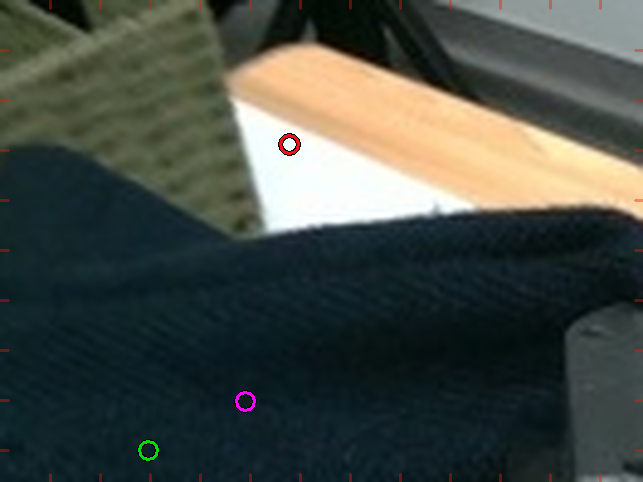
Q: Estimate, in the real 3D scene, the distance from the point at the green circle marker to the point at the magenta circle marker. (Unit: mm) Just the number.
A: 16
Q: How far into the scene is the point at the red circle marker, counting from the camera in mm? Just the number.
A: 576
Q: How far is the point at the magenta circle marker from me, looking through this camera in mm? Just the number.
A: 142
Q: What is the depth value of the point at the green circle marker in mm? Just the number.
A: 131
